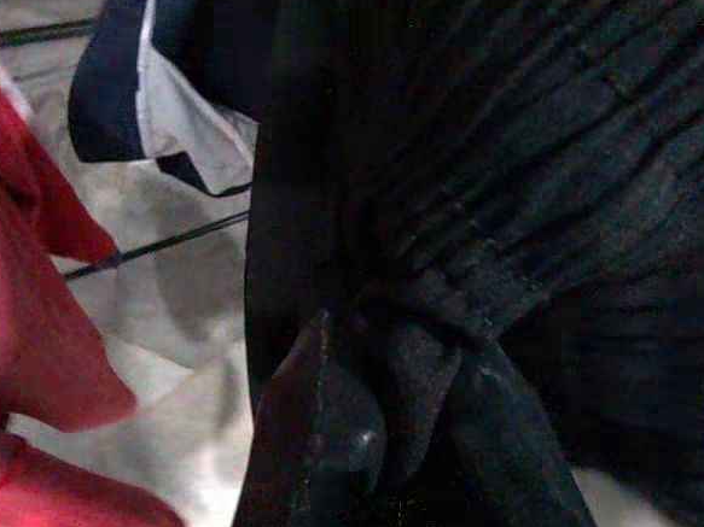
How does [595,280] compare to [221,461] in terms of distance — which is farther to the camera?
[221,461]

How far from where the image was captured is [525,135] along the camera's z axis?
62 millimetres

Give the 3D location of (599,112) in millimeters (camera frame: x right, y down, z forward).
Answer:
(31, -19, 61)

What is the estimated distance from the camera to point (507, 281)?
66 millimetres

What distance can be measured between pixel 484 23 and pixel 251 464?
0.065m

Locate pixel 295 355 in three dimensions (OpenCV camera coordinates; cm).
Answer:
(-0.8, 1.3, 6.9)

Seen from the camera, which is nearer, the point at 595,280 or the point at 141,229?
the point at 595,280

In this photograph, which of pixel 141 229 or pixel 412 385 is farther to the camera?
pixel 141 229

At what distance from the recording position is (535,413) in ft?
0.205

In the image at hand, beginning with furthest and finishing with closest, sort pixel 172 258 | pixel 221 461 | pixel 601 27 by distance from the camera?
pixel 172 258, pixel 221 461, pixel 601 27

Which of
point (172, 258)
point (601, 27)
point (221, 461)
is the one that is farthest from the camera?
point (172, 258)

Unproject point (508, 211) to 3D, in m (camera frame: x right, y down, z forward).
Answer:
(0.021, -0.007, 0.064)

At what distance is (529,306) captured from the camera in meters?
0.067

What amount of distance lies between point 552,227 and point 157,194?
0.974 metres

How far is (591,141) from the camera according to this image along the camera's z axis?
61mm

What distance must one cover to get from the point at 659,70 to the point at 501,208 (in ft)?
0.085

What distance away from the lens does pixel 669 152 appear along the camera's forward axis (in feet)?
0.207

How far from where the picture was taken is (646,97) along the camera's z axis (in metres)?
0.061

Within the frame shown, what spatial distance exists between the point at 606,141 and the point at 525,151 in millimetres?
10

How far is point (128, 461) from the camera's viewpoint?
69.8cm

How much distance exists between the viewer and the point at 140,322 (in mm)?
812
